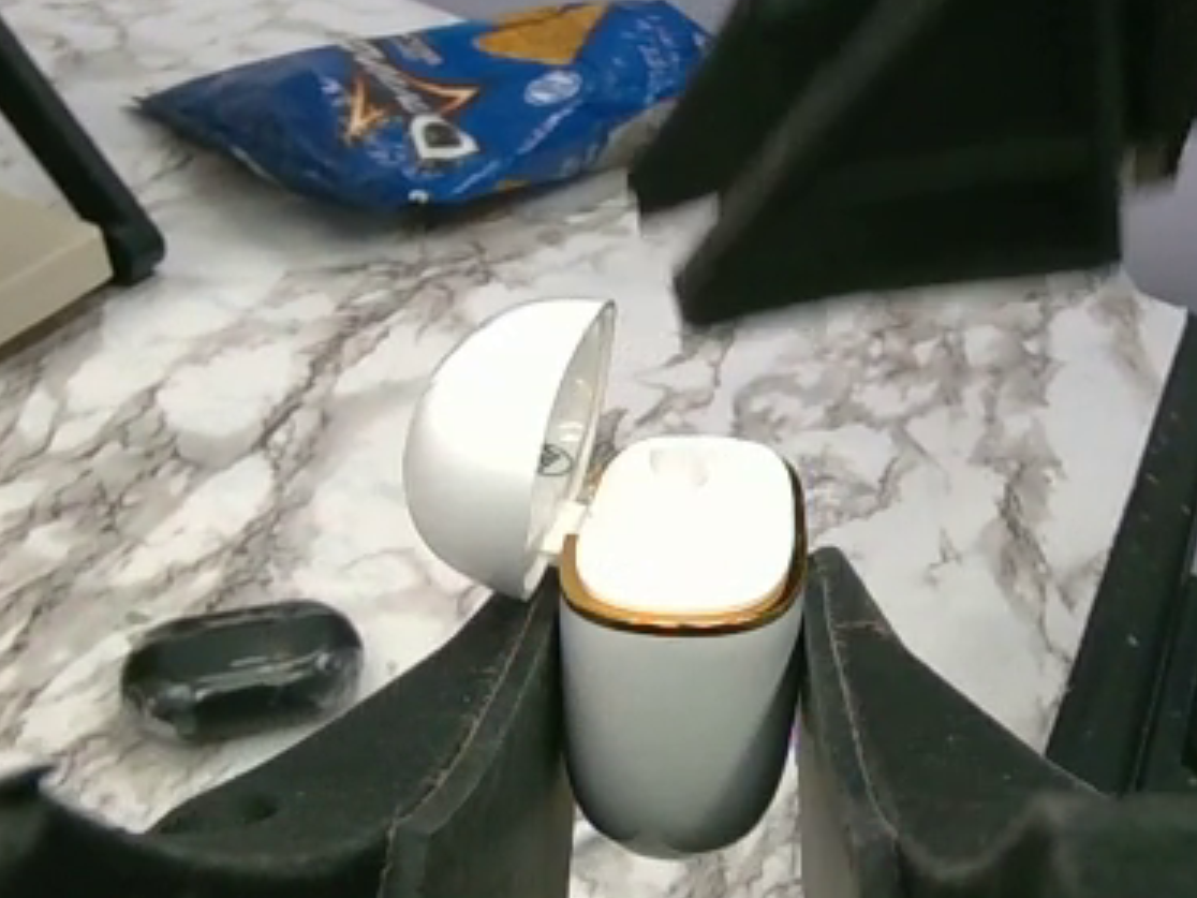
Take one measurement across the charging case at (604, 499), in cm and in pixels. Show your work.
Real size ≈ 5.0 cm
Endpoints: (496, 317), (775, 788)
Size in the image = sqrt((775 - 496)^2 + (788 - 317)^2) = 547 px
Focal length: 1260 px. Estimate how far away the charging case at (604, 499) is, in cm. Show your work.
Distance = focal length * real size / size in the image = 1260 * 5.0 / 547 = 11.5 cm
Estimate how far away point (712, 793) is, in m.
0.11
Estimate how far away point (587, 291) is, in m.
0.60
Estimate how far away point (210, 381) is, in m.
0.49
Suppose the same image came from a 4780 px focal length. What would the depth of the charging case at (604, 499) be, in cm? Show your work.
Distance = focal length * real size / size in the image = 4780 * 5.0 / 547 = 43.7 cm
